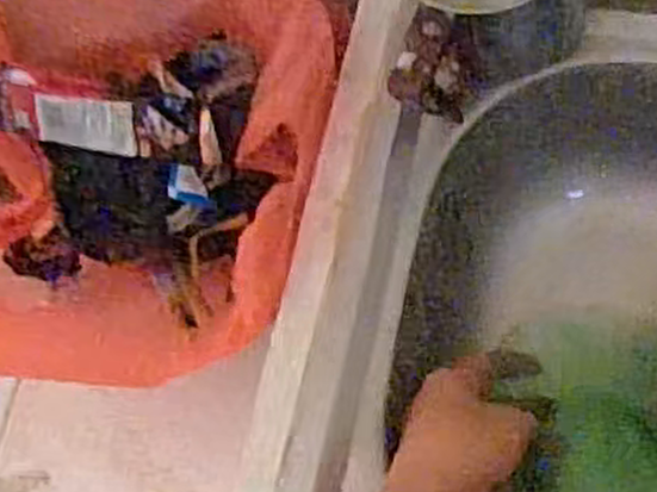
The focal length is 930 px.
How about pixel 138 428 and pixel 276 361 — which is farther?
pixel 138 428

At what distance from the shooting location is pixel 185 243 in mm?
585

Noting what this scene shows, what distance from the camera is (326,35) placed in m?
0.553

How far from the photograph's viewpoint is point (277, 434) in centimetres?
48.4

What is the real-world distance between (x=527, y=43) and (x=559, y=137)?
6.3 cm

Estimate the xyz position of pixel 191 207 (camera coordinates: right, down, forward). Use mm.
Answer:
(-70, -20, 583)

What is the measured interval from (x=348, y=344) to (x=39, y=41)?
9.63 inches

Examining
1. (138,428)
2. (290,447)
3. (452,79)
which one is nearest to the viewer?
(290,447)

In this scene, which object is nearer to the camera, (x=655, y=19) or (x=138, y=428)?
(x=655, y=19)

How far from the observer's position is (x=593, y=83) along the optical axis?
0.546m

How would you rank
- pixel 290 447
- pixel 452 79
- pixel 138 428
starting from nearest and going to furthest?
pixel 290 447, pixel 452 79, pixel 138 428

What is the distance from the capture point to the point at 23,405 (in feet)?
2.237

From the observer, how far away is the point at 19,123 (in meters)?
0.553

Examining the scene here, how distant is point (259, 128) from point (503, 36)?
142 mm

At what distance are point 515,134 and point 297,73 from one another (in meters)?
0.125

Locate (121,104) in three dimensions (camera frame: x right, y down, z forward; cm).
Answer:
(-10.2, -7.5, 56.8)

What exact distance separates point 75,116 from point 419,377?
226mm

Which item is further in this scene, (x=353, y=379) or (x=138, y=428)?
(x=138, y=428)

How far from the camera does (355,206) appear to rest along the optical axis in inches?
20.91

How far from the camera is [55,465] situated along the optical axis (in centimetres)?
67.5

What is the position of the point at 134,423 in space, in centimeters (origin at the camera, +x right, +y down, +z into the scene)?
(-11.3, 11.4, 64.7)

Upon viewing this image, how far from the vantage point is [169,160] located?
1.893 feet

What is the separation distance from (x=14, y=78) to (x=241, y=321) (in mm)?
167
